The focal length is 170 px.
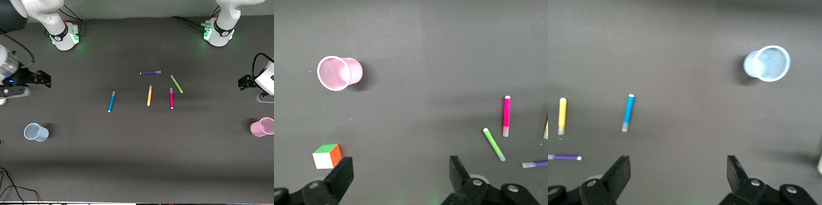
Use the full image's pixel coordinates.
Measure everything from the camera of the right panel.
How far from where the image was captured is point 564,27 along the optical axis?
50.5 centimetres

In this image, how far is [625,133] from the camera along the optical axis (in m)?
0.574

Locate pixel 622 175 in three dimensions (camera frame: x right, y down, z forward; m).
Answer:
(-0.052, 0.058, 0.133)

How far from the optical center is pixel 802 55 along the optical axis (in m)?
0.498

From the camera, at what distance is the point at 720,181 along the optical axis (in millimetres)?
600

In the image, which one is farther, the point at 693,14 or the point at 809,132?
the point at 809,132

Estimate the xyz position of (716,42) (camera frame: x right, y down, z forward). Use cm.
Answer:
(9.2, -18.3, 49.9)

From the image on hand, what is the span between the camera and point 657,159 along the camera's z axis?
59.1 cm

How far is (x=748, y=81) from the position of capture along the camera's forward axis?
520 millimetres

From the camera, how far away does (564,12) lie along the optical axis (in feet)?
1.626

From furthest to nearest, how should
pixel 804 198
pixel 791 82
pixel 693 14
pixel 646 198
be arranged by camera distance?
pixel 646 198, pixel 791 82, pixel 693 14, pixel 804 198

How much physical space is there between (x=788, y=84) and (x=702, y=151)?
353mm

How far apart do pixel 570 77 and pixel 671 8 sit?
0.392 m

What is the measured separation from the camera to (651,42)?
50.5 cm

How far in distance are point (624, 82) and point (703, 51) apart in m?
0.272

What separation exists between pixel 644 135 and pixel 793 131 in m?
0.506

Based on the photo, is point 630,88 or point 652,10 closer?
point 652,10
